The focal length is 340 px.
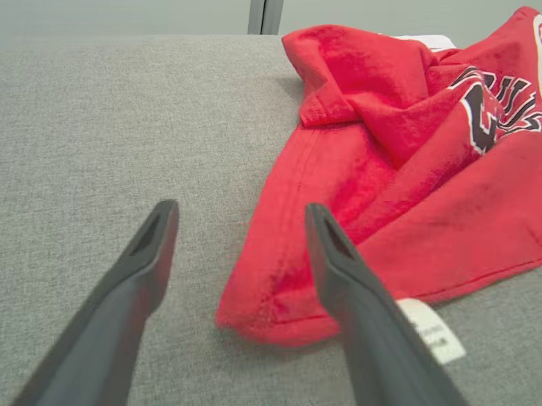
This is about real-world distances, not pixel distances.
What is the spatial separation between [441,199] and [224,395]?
15.0 centimetres

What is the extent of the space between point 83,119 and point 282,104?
6.09 inches

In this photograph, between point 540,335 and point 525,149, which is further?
point 525,149

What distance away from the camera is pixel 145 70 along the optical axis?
0.294m

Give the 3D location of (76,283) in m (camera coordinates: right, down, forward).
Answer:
(-0.093, 0.039, 0.152)

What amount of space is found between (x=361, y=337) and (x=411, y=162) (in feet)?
0.489

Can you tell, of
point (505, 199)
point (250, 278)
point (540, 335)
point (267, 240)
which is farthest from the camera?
point (505, 199)

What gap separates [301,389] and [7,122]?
25.0 centimetres

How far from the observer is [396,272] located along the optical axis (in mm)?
172

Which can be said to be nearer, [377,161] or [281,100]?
[377,161]

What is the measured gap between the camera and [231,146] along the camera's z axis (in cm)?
23.4

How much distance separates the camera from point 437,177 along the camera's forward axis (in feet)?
0.665

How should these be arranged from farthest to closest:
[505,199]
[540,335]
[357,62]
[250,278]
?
[357,62] > [505,199] > [540,335] > [250,278]

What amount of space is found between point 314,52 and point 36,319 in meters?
0.254

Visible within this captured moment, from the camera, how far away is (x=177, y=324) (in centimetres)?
15.2

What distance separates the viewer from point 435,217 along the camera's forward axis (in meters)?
0.189

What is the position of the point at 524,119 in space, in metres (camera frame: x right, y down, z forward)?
(0.193, -0.064, 0.274)

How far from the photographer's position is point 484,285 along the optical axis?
0.197 meters

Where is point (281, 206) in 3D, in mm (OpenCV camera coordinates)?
(6, 2, 192)

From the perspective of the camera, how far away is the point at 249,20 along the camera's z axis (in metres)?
0.746

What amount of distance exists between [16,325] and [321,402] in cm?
13.7

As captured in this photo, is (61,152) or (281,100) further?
(281,100)

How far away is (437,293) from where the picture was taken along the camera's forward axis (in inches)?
7.03
